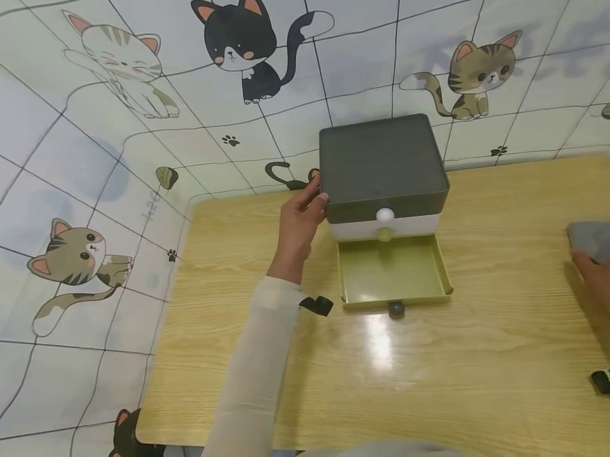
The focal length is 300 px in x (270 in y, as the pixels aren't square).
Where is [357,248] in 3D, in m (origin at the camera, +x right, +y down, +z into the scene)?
(0.115, 0.050, 0.660)

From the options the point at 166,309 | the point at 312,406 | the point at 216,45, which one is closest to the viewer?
the point at 216,45

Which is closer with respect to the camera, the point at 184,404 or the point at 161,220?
the point at 184,404

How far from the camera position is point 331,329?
58.1 centimetres

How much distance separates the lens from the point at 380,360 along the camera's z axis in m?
0.535

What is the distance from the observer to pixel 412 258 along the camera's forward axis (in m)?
0.619

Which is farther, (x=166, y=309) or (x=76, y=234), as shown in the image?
(x=166, y=309)

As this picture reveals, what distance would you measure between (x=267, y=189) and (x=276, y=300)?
43.2 centimetres

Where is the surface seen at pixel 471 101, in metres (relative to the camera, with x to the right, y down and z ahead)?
(0.313, -0.265, 0.561)

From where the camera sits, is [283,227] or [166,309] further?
[166,309]

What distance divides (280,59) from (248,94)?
0.266ft

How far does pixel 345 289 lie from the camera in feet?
1.988

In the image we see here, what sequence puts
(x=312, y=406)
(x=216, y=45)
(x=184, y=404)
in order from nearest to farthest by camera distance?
(x=216, y=45) → (x=312, y=406) → (x=184, y=404)

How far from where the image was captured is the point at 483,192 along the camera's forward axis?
646mm

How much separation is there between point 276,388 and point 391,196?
0.342 meters

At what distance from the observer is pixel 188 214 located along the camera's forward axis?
2.595ft

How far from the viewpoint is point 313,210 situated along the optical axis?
0.466 m

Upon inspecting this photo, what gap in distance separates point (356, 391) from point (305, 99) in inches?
22.56

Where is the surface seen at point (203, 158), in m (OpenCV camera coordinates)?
(-0.222, -0.171, 0.668)

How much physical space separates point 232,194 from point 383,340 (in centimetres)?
53.2

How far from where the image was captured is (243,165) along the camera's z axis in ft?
2.279

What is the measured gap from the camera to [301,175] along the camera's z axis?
2.386ft

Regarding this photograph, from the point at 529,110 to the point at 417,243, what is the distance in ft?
1.169
